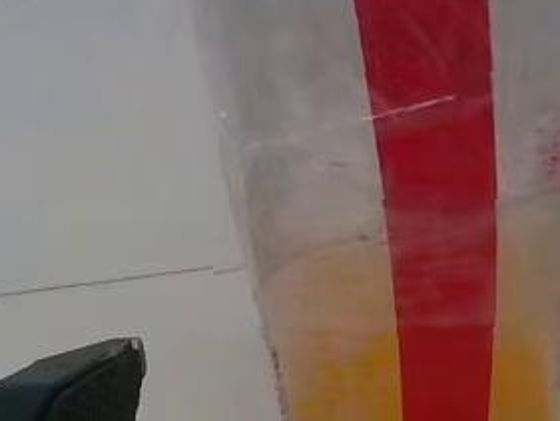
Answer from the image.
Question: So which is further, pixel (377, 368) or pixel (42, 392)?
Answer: Pixel (377, 368).

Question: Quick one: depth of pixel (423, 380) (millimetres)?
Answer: 103 millimeters.

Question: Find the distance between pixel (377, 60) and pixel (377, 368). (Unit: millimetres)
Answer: 41 millimeters.

